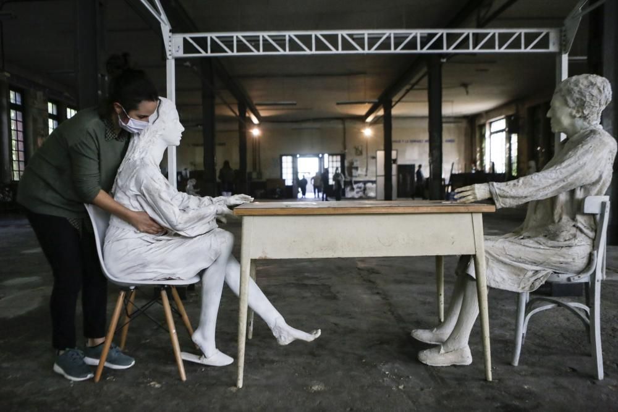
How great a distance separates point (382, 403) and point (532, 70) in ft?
45.5

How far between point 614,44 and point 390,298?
465cm

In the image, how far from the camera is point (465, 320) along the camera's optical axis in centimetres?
201

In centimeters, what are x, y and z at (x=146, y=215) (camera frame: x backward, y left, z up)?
(-185, 70, -4)

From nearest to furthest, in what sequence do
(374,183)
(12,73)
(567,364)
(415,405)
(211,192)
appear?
(415,405) → (567,364) → (211,192) → (12,73) → (374,183)

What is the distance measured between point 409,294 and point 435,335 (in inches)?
43.4

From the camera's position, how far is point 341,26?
9070mm

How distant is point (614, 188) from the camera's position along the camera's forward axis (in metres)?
5.52

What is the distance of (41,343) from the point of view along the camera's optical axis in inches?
96.0

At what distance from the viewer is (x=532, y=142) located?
16062 millimetres

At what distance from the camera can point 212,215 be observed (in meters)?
1.95

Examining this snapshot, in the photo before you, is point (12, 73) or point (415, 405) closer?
point (415, 405)

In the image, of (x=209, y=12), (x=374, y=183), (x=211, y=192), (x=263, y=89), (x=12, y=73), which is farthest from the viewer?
(x=374, y=183)

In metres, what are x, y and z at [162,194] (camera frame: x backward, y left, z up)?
(-1.81, 0.62, 0.05)

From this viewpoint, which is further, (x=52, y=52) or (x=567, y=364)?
(x=52, y=52)

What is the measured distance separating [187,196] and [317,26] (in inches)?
320

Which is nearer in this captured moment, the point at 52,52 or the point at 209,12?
the point at 209,12

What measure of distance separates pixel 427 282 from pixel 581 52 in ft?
33.5

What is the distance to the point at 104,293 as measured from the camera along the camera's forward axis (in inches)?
83.4

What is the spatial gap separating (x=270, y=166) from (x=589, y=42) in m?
16.9

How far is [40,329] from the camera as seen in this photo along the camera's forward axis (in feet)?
8.82

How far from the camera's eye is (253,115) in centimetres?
1905

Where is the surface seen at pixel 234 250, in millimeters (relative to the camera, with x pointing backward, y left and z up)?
(-5594, 977, -584)
